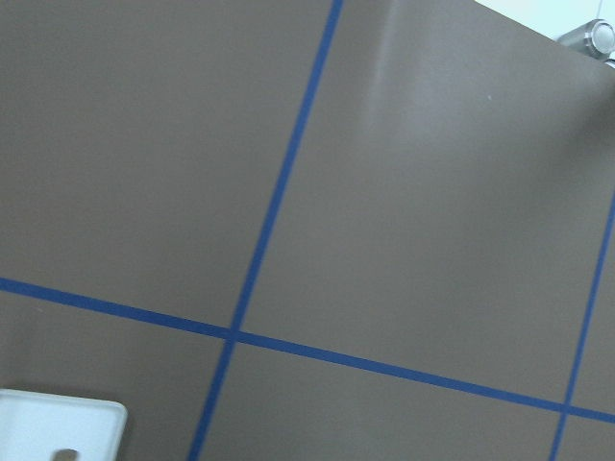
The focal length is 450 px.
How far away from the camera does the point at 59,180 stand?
36.7 centimetres

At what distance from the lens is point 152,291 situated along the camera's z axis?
385mm

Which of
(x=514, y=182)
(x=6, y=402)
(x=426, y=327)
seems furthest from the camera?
(x=514, y=182)

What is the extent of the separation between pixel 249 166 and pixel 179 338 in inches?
6.49

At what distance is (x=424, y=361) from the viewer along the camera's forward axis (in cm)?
45.3

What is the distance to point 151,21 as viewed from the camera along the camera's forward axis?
38.8cm

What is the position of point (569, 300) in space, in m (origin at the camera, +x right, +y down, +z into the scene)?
(0.295, 0.076, 0.503)

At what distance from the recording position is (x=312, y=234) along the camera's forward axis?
0.424 m

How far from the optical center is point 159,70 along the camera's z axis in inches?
15.33

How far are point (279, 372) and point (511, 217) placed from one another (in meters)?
0.295

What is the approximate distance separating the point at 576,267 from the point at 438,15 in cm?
31.7

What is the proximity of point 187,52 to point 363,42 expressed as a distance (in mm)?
170

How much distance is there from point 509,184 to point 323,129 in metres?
0.217

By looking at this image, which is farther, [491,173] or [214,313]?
[491,173]

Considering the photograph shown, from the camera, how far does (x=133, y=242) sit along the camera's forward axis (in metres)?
0.382

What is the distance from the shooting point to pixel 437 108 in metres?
0.462

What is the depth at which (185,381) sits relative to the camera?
1.283 ft

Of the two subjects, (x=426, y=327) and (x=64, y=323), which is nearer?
(x=64, y=323)

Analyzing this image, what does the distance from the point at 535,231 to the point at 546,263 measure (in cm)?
3.8

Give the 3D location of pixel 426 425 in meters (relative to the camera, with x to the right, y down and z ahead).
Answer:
(0.120, 0.196, 0.453)

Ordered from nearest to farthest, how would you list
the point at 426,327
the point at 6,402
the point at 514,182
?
the point at 6,402
the point at 426,327
the point at 514,182

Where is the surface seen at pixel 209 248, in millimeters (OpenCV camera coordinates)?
(-88, 13, 398)
